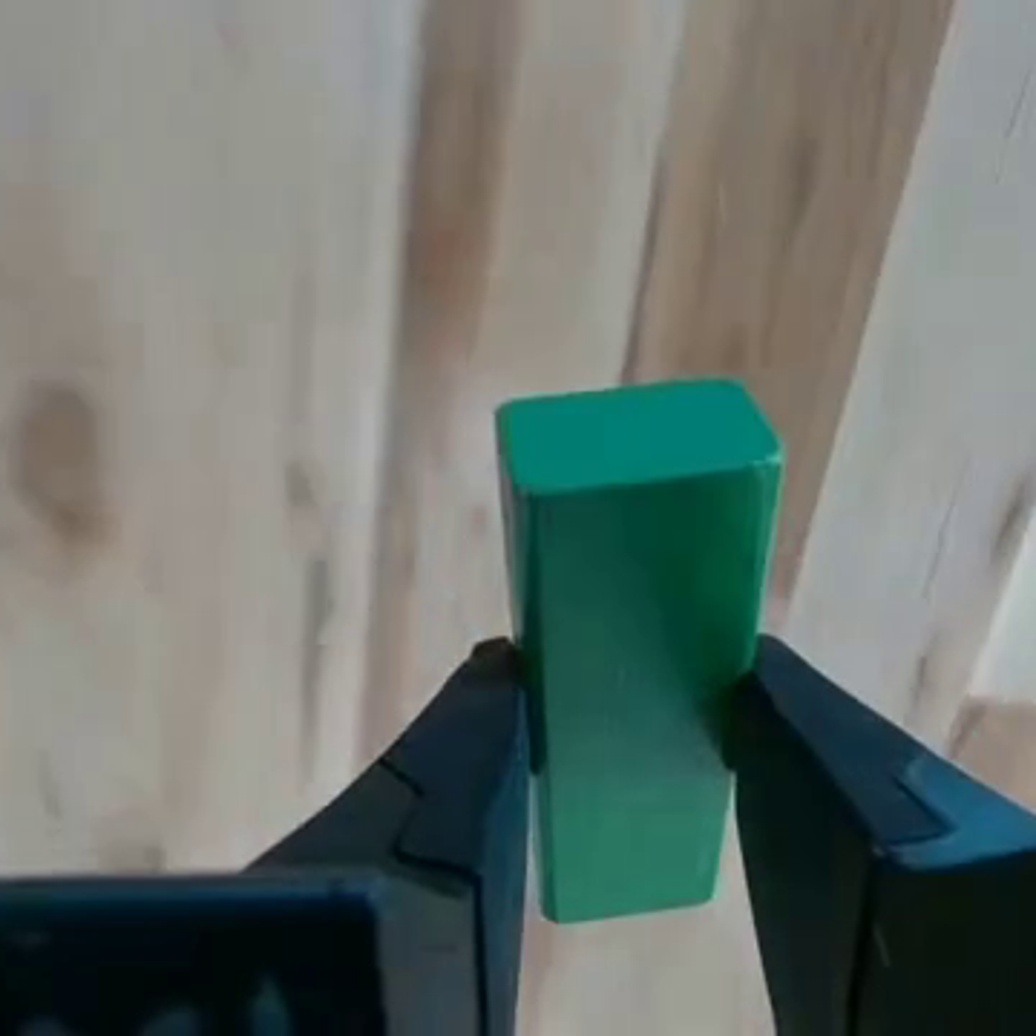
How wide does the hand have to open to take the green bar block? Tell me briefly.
Best guess: 0.9 inches.
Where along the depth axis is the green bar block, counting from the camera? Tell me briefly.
About 3.1 inches from the camera.
